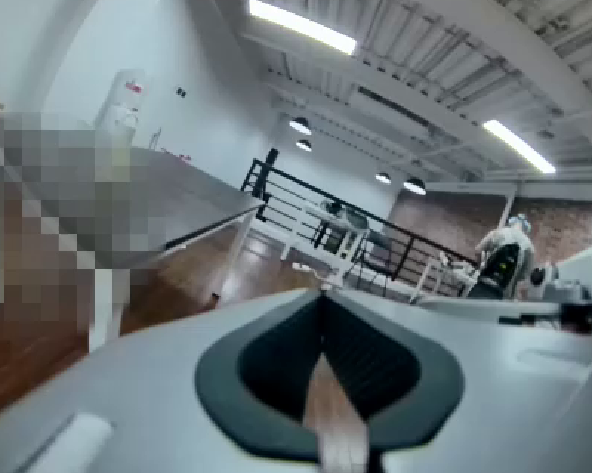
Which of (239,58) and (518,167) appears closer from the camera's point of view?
(518,167)

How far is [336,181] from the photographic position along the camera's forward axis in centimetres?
543.3

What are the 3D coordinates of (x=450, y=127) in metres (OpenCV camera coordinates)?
(2.286, -1.506, 2.546)

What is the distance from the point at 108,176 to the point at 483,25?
90.84 inches

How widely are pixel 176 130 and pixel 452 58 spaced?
3766 mm

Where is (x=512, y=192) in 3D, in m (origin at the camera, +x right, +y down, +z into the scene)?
(3.667, -0.531, 2.758)

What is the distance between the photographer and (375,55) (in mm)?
2129

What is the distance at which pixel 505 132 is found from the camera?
1.51 meters

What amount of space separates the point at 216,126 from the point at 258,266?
299.7 centimetres

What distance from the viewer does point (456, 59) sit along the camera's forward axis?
4.977 feet

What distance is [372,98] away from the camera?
285.9cm

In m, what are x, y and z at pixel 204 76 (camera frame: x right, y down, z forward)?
(-1.433, -2.307, 2.657)

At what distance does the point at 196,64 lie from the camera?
234.1 centimetres

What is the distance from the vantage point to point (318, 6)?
5.430ft

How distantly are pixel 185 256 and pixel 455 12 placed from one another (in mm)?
2874

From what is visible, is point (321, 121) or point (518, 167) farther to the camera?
point (321, 121)

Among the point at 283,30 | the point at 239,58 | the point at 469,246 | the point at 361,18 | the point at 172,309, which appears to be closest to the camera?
the point at 172,309

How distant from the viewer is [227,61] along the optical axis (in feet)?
9.31

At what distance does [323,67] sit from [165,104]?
7.382ft

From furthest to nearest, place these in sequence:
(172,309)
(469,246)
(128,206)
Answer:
(469,246)
(172,309)
(128,206)

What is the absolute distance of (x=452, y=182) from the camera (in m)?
4.47

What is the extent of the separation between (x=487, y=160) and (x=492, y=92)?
1919 millimetres
